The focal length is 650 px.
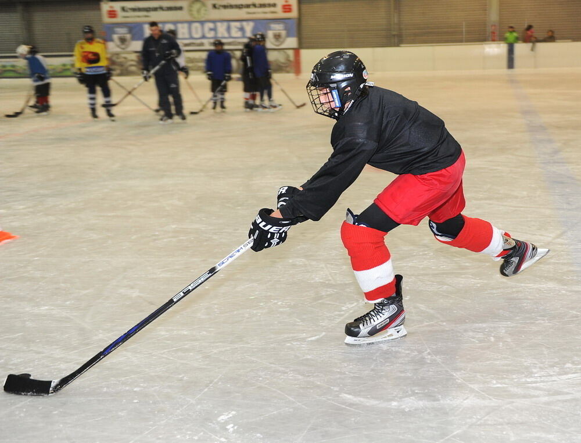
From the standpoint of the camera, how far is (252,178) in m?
5.41

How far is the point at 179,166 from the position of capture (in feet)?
19.7

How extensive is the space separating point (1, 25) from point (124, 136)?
52.5 ft

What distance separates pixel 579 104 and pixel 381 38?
11.4 metres

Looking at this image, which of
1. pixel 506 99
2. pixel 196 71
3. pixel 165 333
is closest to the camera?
pixel 165 333

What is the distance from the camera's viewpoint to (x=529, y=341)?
2400mm

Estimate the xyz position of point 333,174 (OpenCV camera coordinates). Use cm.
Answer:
(14, -16, 217)

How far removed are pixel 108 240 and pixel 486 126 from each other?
5.17m

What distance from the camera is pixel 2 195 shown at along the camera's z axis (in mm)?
5117

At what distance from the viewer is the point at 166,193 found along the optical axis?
4945mm

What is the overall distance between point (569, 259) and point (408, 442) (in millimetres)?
1865

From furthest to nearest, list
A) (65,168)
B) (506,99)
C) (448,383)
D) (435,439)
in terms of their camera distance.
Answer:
1. (506,99)
2. (65,168)
3. (448,383)
4. (435,439)

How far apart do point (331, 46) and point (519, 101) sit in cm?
1075

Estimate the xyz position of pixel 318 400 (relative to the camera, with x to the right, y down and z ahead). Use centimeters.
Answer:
(9, 56, 204)

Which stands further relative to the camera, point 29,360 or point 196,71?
point 196,71

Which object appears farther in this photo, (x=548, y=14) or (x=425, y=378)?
(x=548, y=14)

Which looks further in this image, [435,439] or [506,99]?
[506,99]

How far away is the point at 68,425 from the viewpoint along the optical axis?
194 centimetres

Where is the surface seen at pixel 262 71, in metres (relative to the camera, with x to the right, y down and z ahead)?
(-0.42, -2.24, 9.78)

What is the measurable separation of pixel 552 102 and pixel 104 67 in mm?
6518

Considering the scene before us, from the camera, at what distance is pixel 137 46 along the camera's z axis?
62.7ft

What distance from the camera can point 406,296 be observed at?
9.50 ft

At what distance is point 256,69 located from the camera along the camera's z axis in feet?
32.0
